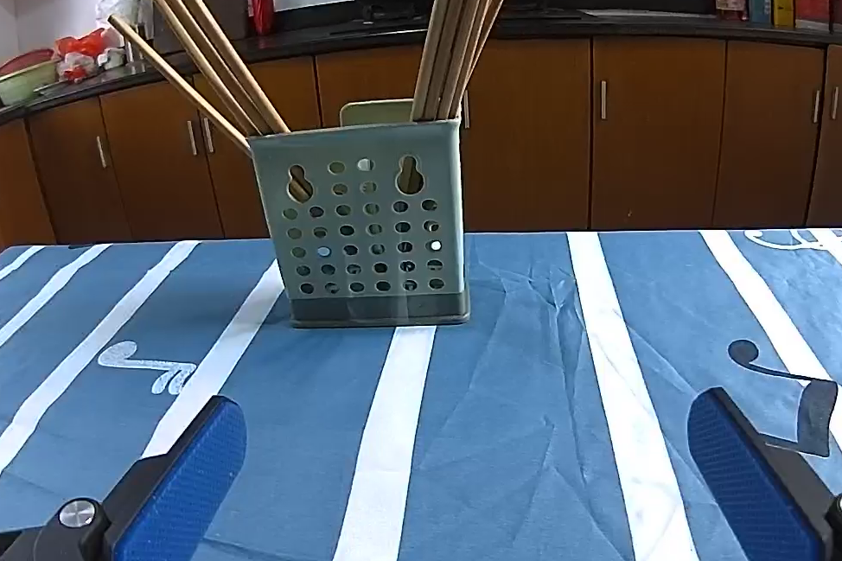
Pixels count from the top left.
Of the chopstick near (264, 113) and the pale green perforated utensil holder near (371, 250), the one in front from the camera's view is the chopstick.
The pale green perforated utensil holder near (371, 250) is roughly five inches across.
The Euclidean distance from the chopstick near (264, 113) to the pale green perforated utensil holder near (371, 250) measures four inches.
